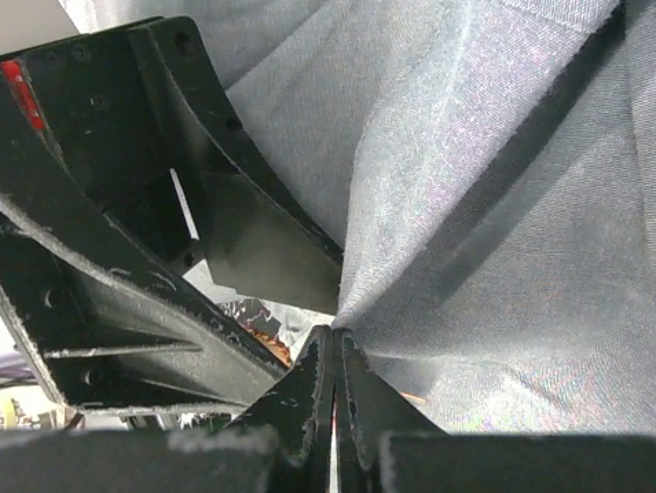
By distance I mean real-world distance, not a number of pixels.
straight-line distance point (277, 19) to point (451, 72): 9.4 cm
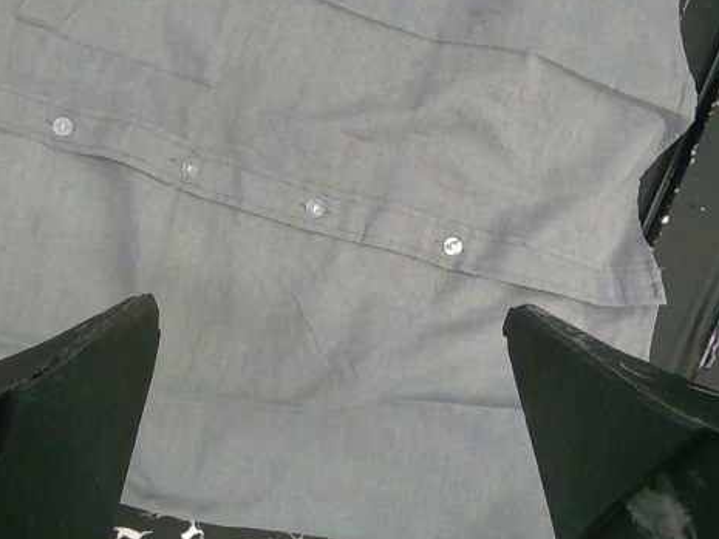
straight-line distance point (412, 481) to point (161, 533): 16.1 cm
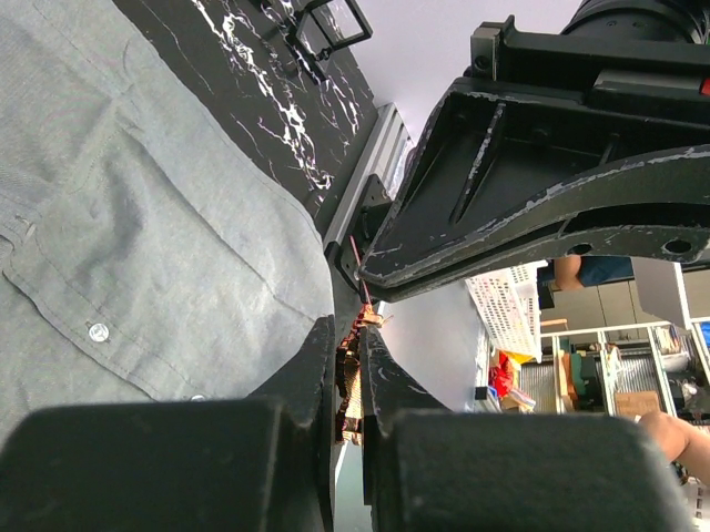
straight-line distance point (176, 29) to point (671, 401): 416.9 cm
